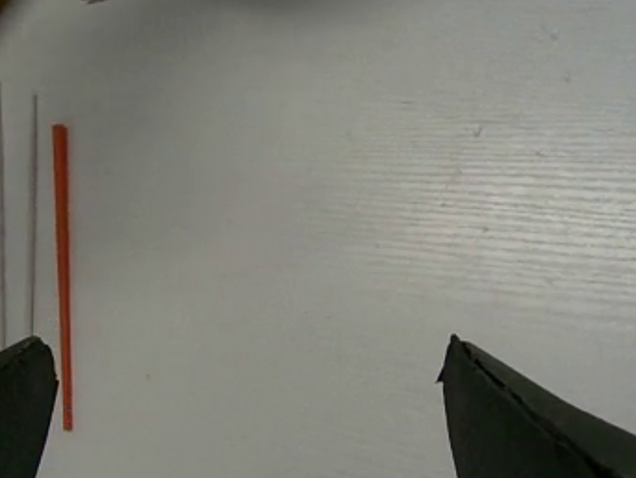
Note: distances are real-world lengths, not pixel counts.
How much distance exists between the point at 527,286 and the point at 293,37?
0.185m

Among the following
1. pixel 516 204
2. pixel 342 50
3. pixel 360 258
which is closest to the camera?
pixel 516 204

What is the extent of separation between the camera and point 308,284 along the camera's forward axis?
1.236ft

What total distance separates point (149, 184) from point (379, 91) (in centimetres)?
14.4

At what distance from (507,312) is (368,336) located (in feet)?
0.222

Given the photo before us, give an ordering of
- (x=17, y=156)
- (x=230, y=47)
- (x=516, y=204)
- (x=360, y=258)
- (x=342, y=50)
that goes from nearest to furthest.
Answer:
(x=516, y=204) < (x=360, y=258) < (x=342, y=50) < (x=230, y=47) < (x=17, y=156)

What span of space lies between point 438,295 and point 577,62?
0.417ft

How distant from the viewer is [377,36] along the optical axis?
0.389 m

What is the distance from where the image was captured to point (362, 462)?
0.350m

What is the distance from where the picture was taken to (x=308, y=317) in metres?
0.373

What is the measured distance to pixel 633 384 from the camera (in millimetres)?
315

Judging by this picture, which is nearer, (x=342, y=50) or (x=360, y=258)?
(x=360, y=258)

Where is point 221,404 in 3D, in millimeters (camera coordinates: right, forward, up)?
(-52, 382, -89)

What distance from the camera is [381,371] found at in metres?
0.355

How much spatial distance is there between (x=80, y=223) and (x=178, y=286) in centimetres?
8.3

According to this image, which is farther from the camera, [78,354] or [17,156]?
[17,156]

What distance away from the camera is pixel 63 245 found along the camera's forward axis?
437 millimetres

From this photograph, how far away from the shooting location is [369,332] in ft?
1.183

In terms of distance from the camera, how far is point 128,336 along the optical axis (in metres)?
0.410

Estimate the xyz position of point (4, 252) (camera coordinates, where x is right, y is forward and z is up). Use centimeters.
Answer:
(-20.1, 45.5, -0.9)

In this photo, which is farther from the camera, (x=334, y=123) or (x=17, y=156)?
(x=17, y=156)

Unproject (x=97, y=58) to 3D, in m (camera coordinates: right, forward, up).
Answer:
(-0.139, 0.455, 0.113)

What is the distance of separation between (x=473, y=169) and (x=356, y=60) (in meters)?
0.088
